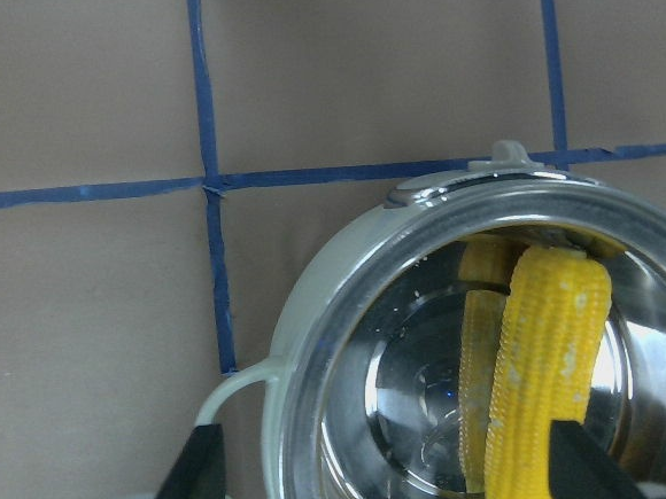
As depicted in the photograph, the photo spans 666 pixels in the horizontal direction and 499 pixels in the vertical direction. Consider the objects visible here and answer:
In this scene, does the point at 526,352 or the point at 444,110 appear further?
the point at 444,110

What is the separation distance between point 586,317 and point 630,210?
5.9cm

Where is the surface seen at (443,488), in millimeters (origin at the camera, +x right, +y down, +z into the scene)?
(68, 147, 328)

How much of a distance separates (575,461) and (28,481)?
338 millimetres

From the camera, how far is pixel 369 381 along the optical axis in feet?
1.053

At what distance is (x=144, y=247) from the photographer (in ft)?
1.112

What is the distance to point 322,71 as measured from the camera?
348 millimetres

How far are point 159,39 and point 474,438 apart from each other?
31.5 centimetres

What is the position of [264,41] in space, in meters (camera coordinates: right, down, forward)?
(-0.044, -0.134, 0.343)

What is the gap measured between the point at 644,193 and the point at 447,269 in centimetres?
17.2

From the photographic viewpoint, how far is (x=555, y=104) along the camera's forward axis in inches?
14.45

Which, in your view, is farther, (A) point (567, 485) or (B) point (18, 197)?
(B) point (18, 197)

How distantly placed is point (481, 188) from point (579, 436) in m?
0.121

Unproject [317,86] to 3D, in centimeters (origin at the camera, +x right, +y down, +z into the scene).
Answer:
(-1.0, -10.7, 34.8)

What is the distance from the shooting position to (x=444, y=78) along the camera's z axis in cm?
35.8

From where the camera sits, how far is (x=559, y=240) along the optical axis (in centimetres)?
27.8

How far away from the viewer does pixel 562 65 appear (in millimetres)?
367

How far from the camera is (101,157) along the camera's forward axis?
33.4 centimetres

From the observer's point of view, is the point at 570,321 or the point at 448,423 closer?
the point at 570,321

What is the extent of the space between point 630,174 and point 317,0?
249 millimetres

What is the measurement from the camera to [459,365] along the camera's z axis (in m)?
0.328

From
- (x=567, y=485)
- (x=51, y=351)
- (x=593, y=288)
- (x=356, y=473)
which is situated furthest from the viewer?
(x=51, y=351)

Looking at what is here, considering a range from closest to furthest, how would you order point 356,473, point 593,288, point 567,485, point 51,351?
1. point 567,485
2. point 593,288
3. point 356,473
4. point 51,351
